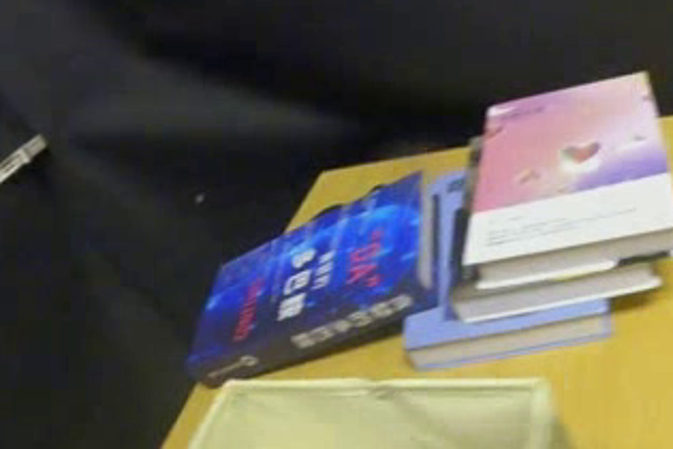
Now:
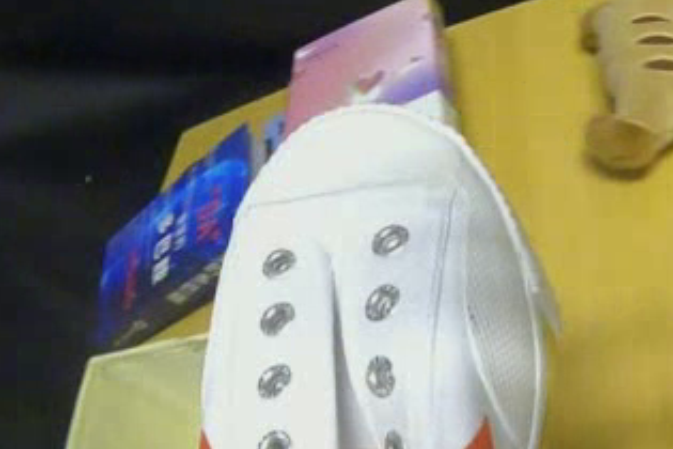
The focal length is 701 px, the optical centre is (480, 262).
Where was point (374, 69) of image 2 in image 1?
[589, 140]
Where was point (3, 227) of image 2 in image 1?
[98, 224]
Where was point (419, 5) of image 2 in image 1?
[639, 85]
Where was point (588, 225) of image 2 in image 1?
out of view
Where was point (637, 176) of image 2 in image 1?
out of view
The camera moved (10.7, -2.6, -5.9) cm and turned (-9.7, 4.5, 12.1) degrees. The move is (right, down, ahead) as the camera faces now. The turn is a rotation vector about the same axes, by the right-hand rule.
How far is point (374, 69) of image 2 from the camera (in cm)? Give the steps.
In image 1: (589, 140)
Lens distortion: too large to triangulate
Depth ~ 61.8 cm
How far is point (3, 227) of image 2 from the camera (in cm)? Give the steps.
In image 1: (98, 224)
Lens distortion: too large to triangulate
Depth ~ 99.5 cm
